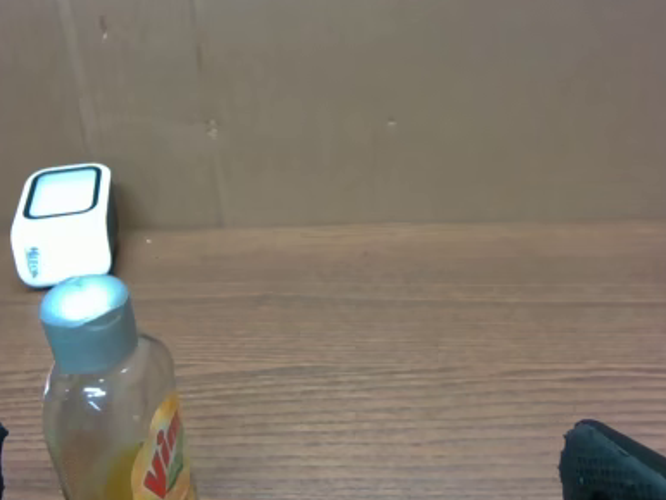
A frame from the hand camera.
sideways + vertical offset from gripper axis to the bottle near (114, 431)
Move the gripper 0.066 m left and 0.076 m down.
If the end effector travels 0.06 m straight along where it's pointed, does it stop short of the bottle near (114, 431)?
Yes
